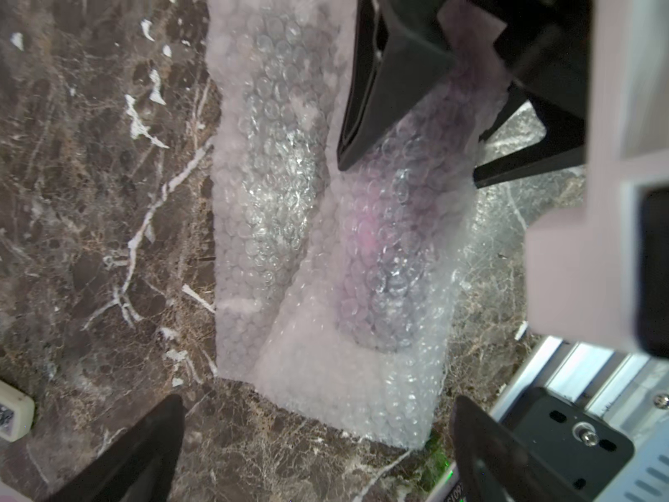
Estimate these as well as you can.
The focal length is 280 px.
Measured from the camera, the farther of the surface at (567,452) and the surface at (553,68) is the surface at (567,452).
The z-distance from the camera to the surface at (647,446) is twenty centimetres.
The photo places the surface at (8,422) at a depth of twenty-two centimetres.
